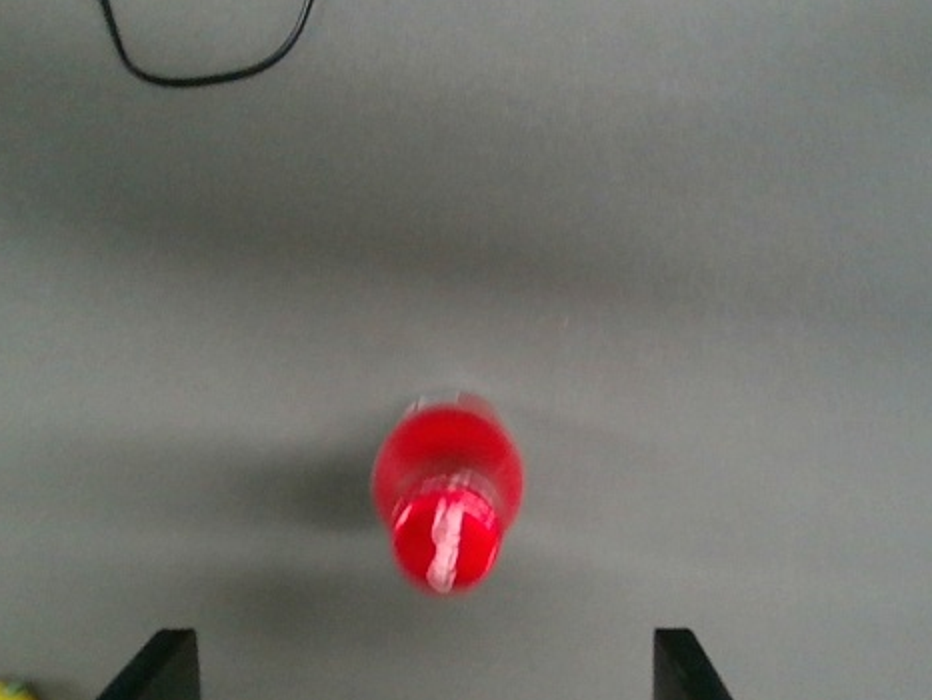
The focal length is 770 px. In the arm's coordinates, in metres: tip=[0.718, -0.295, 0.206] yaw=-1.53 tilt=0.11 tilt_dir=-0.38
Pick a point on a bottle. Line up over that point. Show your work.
Bottle: at (459, 519)
Where the gripper would land: (421, 566)
Error right in the picture ≈ 0.011 m
Error up in the picture ≈ 0.014 m
Picture right, in the arm's axes = (cos(yaw), sin(yaw)) = (cos(-1.53), sin(-1.53)) = (0.041, -0.999)
Picture up, in the arm's axes = (-sin(yaw), cos(yaw)) = (0.999, 0.041)
Move = error right × picture right + error up × picture up = 0.011 × (0.041, -0.999) + 0.014 × (0.999, 0.041) = (0.014, -0.010) m
Target = tip + move = (0.718, -0.295) + (0.014, -0.010) = (0.732, -0.305) m
Length of the move = √(0.014² + (-0.010)²) = 0.017 m
Lined up already (within 0.02 m)? 0.017 < 0.02, so yes
